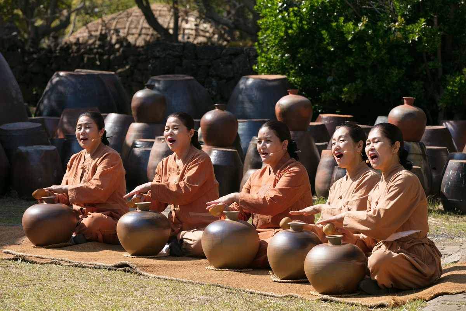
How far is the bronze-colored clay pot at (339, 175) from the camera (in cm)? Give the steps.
Endpoints: (336, 165), (330, 187)
Physical size ≈ 26.2 cm
Apparent size = √((336 - 330)² + (187 - 165)²) = 23 px
Focal length ≈ 1120 px
Distance = focal length × physical size / apparent size = 1120 × 26.2 / 23 = 1275.8 cm
